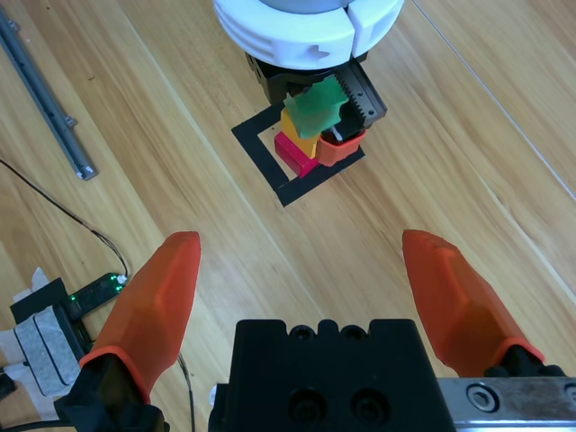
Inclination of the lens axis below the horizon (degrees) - 80 degrees
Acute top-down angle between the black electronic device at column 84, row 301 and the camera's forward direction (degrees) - 59 degrees
